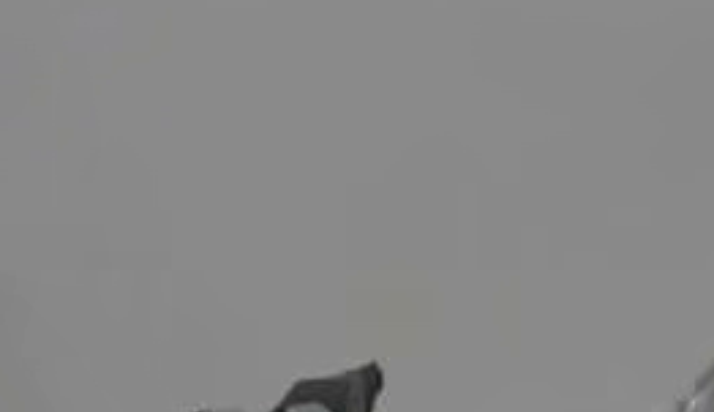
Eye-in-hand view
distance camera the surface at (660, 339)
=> About 26.6in.
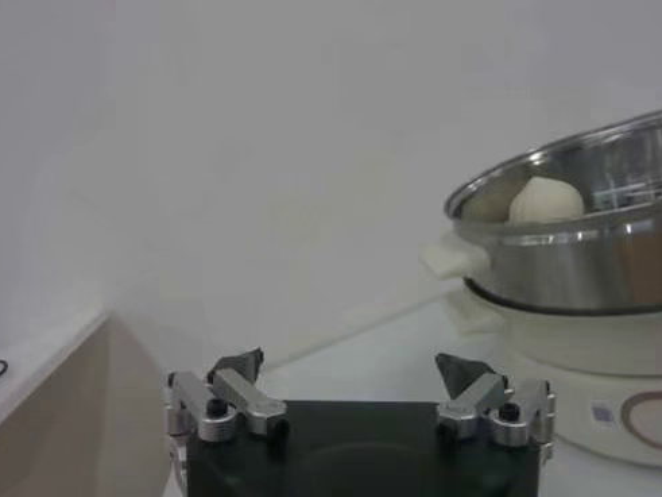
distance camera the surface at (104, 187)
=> About 26.4in.
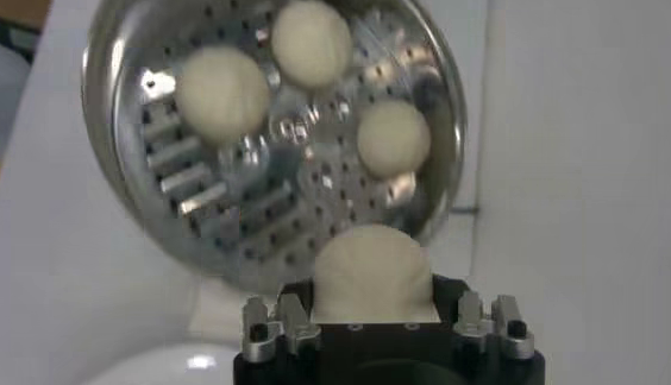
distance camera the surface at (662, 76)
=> About 15.4in.
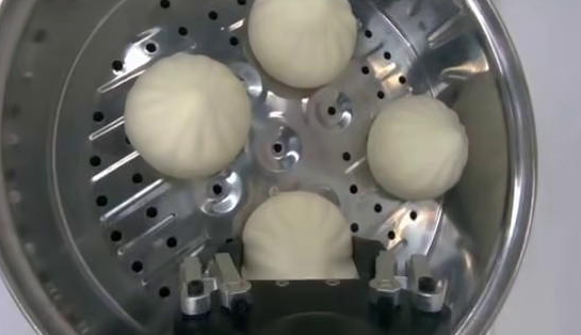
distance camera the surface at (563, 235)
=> About 15.4in.
